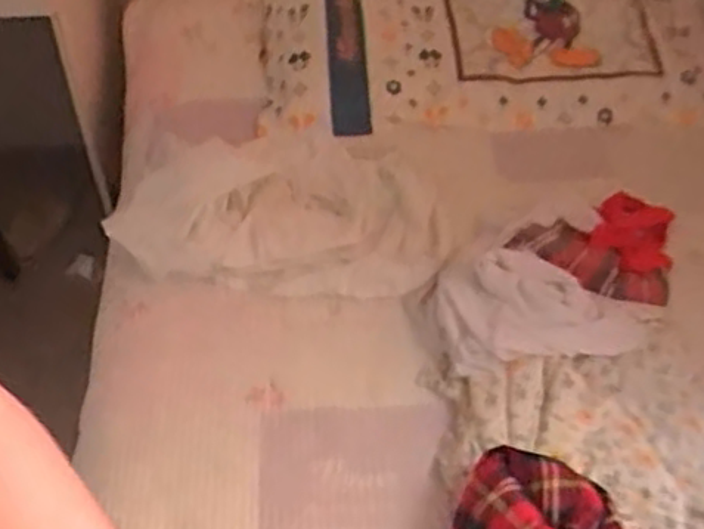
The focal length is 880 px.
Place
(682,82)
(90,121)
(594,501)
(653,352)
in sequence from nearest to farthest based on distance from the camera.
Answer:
(594,501) < (653,352) < (682,82) < (90,121)

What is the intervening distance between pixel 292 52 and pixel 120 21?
358 mm

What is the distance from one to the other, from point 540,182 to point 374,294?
348 mm

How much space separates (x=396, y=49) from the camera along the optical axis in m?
1.438

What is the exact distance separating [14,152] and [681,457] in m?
1.361

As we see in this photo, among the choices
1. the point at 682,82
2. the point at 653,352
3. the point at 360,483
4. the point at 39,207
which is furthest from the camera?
the point at 39,207

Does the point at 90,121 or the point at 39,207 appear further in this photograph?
the point at 39,207

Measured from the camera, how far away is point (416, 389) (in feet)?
3.524

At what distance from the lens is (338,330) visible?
1162 millimetres

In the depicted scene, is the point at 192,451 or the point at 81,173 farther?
the point at 81,173

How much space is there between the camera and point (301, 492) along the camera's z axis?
3.243 feet

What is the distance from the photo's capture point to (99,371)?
1139 millimetres

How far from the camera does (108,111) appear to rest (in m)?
1.582

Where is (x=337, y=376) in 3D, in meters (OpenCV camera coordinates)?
(-0.019, 0.139, 1.102)

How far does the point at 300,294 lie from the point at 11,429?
0.811 metres

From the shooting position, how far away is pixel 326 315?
1168mm

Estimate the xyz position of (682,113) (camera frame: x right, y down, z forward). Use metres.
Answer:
(0.529, -0.242, 1.431)

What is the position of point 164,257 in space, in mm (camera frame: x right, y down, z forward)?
(-254, -9, 1183)

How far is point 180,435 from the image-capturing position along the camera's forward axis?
41.46 inches

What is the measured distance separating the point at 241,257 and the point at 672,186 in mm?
660

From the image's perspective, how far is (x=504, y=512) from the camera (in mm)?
876

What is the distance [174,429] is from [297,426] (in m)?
0.149

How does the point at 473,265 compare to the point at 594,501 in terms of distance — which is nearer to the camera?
the point at 594,501
